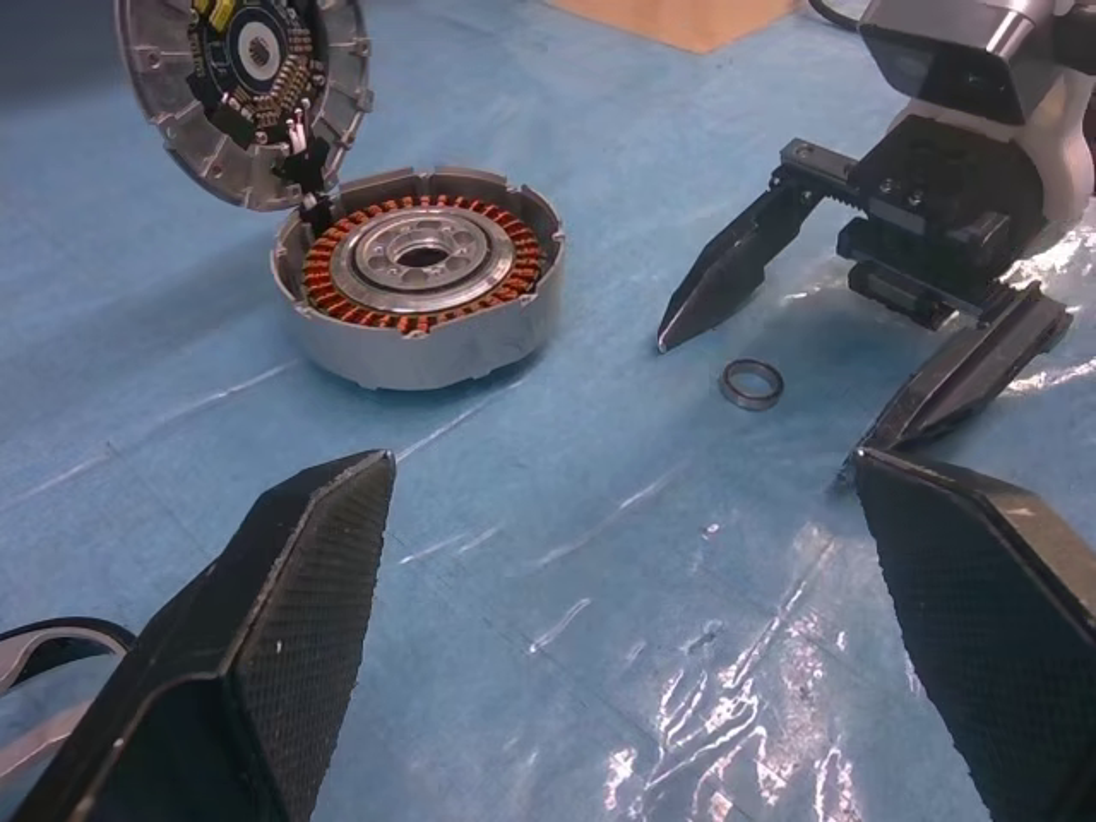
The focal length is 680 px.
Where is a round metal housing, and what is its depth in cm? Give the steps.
Position in the image: (420, 261)
Opposite edges: (290, 311), (564, 242)
Apparent size = sqrt((564 - 290)**2 + (311 - 242)**2) = 283 px
Actual size ~ 8.7 cm
Depth = focal length * actual size / apparent size = 680 * 8.7 / 283 = 20.9 cm
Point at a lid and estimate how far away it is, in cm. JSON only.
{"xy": [223, 69], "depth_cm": 19.5}
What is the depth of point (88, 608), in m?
0.160
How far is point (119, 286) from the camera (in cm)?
23.8
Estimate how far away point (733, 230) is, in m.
0.236
